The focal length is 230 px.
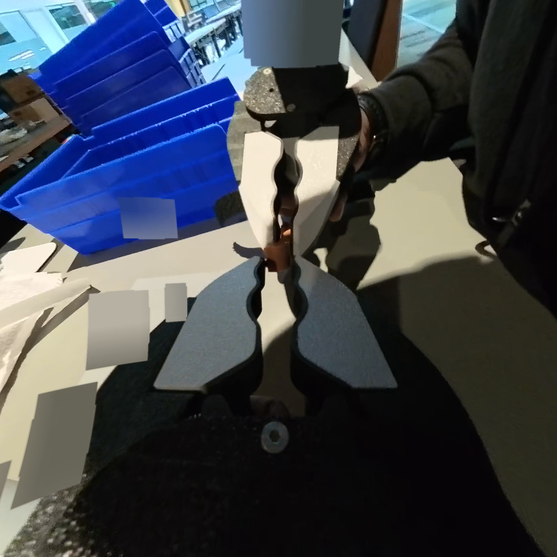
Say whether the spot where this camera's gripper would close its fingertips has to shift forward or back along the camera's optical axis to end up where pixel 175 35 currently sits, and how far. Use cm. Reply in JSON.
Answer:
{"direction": "forward", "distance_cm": 34.8}

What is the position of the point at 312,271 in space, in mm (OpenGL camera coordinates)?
(16, 3, -111)

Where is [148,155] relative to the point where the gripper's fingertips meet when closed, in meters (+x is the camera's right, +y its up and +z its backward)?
(-0.132, 0.115, -0.095)

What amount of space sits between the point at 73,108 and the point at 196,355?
72.9 cm

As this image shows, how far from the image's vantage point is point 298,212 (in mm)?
141

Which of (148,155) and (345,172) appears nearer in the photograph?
(345,172)

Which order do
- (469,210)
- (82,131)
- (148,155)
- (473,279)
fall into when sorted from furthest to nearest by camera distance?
(82,131)
(148,155)
(469,210)
(473,279)

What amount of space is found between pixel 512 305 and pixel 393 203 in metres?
0.135

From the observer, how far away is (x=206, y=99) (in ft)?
1.221

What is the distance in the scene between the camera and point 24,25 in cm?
432.4

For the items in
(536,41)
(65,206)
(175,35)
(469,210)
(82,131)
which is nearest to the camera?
(536,41)

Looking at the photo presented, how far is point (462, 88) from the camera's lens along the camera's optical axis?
0.234 meters

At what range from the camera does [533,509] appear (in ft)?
0.342

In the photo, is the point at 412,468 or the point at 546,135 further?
the point at 546,135

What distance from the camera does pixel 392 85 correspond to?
23.8 centimetres

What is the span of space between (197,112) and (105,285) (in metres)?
0.303

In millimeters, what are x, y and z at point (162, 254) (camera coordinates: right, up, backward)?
(-148, 30, -297)

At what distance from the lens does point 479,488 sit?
0.045 m

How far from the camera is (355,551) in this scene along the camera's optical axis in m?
0.036

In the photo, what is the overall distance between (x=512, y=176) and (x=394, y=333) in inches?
6.46

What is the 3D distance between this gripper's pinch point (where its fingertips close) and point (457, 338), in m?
0.129

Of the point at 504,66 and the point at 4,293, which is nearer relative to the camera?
the point at 504,66

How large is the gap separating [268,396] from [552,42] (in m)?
0.250

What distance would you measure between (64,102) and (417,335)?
0.776 m

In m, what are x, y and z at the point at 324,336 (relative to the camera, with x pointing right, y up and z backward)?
(0.015, -0.019, -0.077)

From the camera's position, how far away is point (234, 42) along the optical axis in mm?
4257

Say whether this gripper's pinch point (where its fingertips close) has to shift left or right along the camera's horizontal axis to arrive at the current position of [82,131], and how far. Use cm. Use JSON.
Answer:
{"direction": "left", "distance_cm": 45.9}
